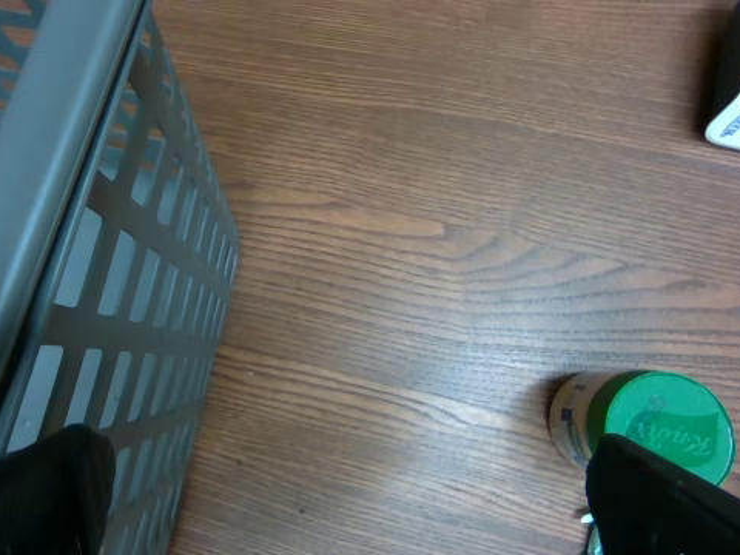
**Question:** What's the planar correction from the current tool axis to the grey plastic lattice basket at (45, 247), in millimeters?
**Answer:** left: 50, up: 39

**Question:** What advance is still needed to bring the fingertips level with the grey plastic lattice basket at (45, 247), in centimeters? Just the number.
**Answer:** 0.8

